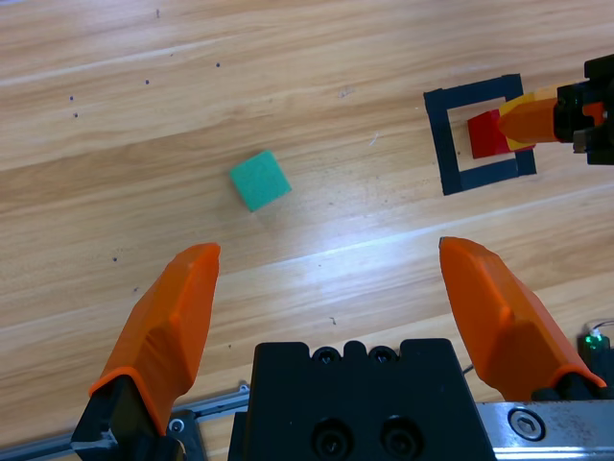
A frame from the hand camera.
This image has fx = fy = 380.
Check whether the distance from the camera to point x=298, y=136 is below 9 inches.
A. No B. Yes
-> A. No
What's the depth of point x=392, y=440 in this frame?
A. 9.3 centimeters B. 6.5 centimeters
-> B. 6.5 centimeters
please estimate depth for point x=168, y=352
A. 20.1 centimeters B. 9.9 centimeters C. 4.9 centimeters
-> B. 9.9 centimeters
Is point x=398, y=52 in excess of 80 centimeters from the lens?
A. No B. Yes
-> A. No
